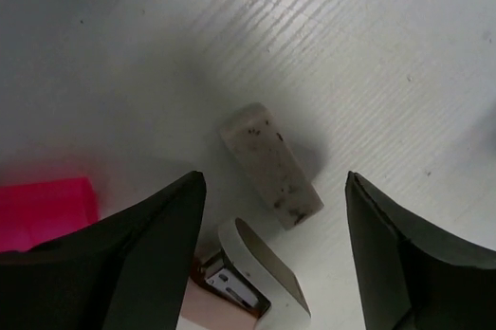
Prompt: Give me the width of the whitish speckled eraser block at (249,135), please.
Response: roughly 1.9 cm

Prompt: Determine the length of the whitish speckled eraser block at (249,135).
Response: About 5.5 cm.

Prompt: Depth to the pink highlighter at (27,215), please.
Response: It's roughly 12.4 cm from the lens.

